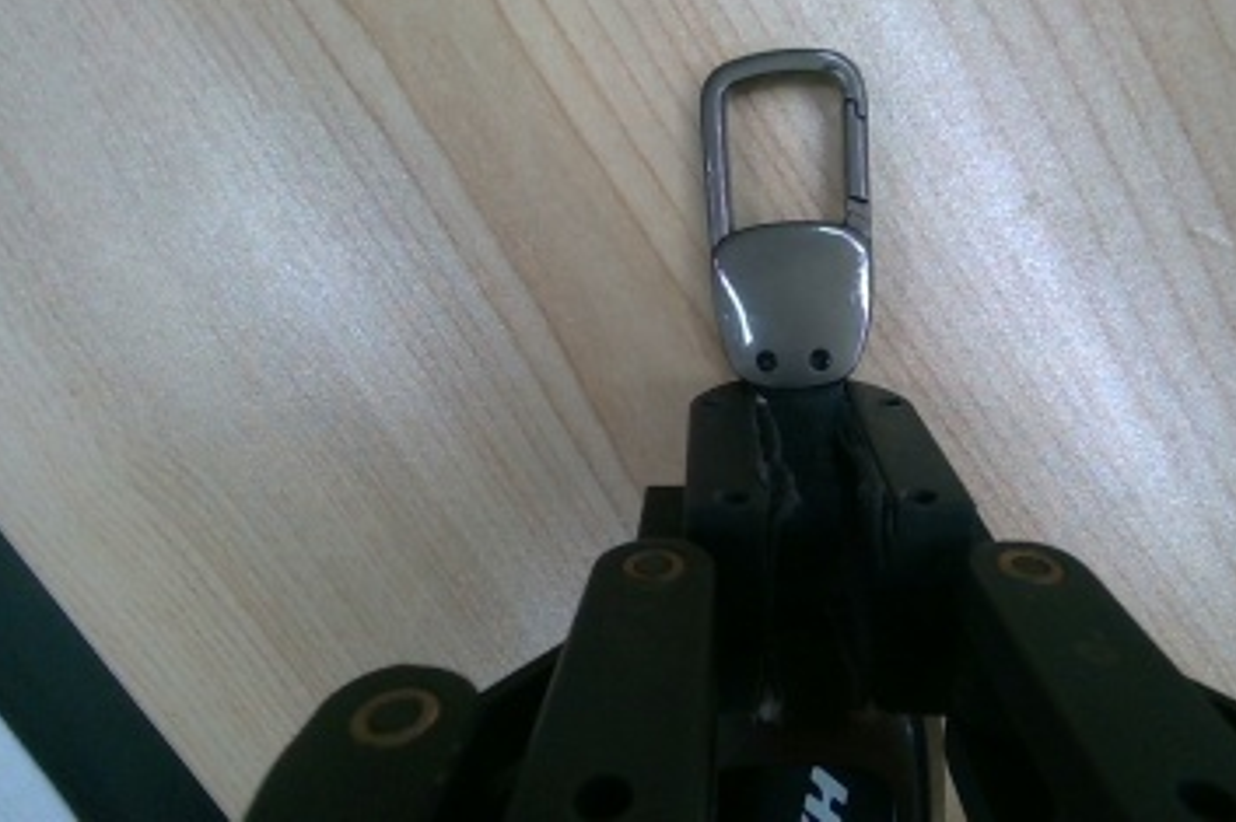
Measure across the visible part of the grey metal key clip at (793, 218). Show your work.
Physical size ≈ 2.1 cm
Edges: (708, 224), (865, 214)
Size in the image = √((865 - 708)² + (224 - 214)²) = 157 px
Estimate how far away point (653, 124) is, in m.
0.103
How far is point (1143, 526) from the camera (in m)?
0.111
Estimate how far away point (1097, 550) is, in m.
0.112
